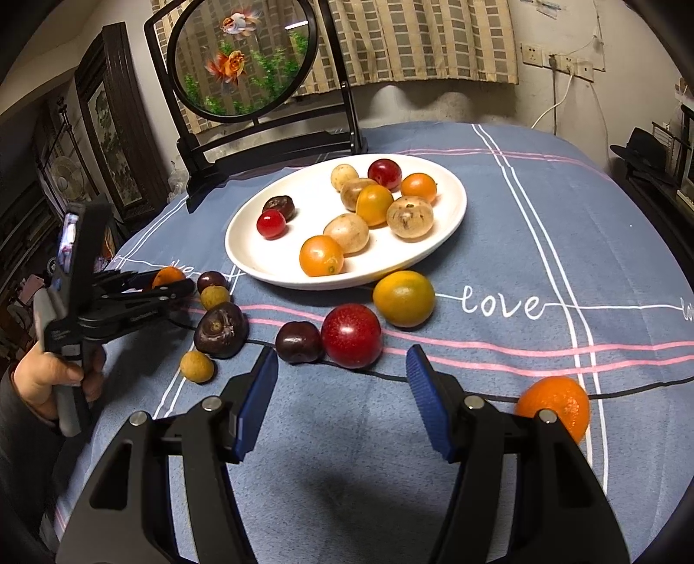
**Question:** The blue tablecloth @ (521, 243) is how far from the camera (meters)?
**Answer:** 0.200

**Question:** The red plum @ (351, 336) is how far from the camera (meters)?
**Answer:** 0.150

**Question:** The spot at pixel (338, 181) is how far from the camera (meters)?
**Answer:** 0.317

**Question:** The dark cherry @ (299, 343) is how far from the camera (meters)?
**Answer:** 0.168

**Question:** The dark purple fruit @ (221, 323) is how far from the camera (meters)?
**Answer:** 0.194

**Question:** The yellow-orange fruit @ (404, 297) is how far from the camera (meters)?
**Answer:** 0.165

